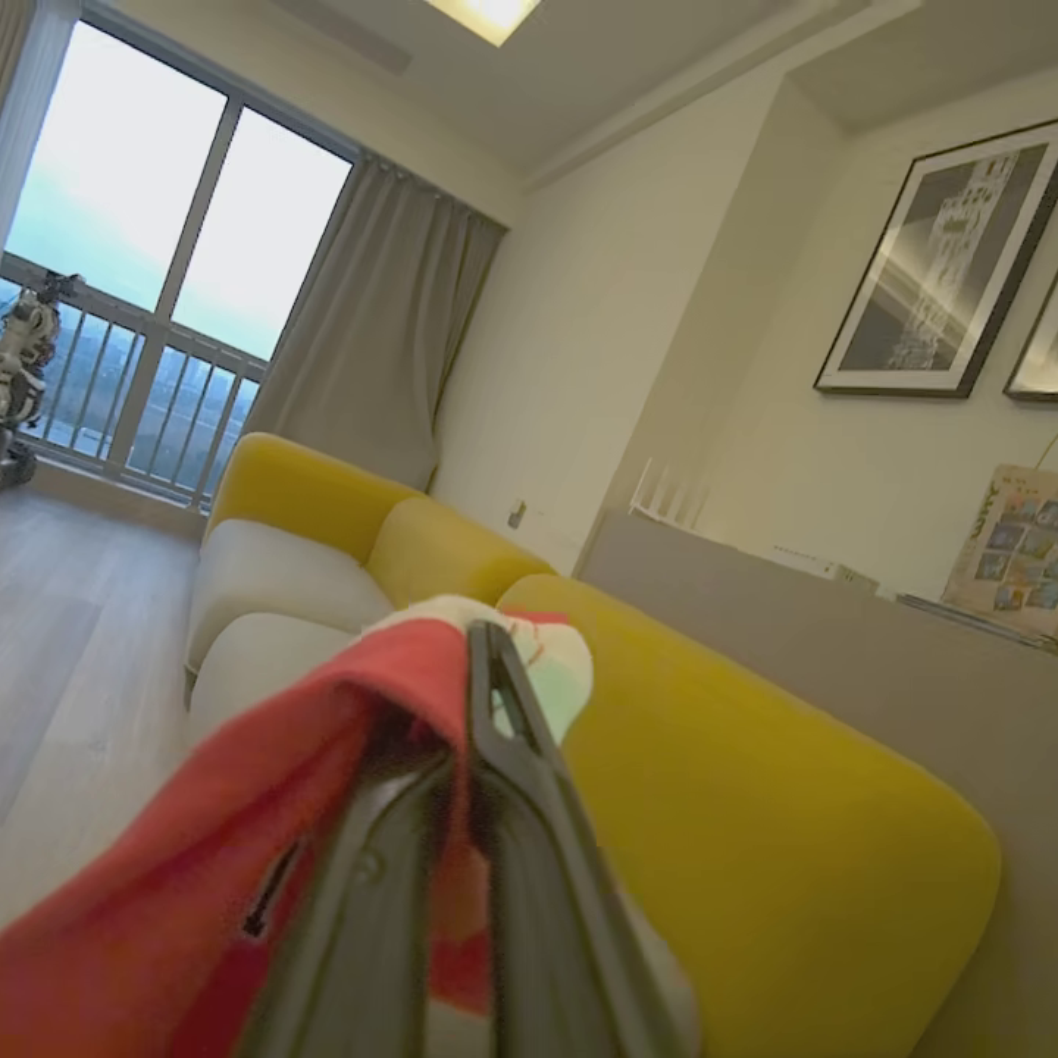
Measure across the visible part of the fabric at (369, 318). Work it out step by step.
True span ≈ 83.0 cm
Opposite edges: (303, 290), (455, 354)
Span in pixels = sqrt((455 - 303)^2 + (354 - 290)^2) = 165 px
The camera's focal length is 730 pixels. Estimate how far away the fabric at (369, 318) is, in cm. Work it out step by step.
Depth = focal length * true span / span in pixels = 730 * 83.0 / 165 = 367.2 cm
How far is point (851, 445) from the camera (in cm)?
179.5
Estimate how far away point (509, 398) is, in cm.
311.8
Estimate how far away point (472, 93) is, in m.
3.354
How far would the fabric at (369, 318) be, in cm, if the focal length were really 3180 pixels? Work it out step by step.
Depth = focal length * true span / span in pixels = 3180 * 83.0 / 165 = 1599.6 cm
